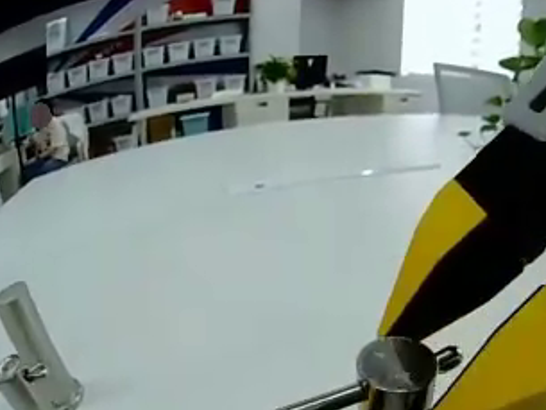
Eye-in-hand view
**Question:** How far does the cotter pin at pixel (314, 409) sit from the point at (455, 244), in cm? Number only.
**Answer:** 5.2

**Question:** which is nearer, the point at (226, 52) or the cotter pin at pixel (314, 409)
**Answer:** cotter pin at pixel (314, 409)

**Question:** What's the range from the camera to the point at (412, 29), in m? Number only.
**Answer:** 3.843

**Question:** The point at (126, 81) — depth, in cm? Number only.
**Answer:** 466.3

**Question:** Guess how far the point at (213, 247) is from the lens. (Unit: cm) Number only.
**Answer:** 30.3

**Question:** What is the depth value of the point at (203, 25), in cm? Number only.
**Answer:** 481.8

